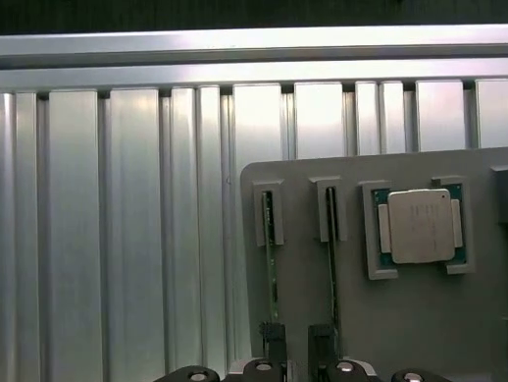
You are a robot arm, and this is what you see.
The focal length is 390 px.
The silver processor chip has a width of 37 mm.
